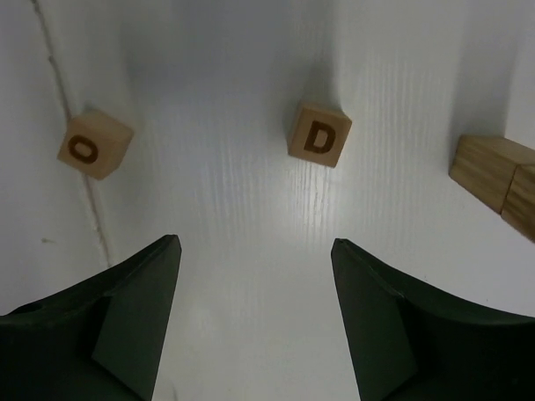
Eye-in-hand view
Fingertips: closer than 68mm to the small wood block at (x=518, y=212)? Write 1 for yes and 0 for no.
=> 0
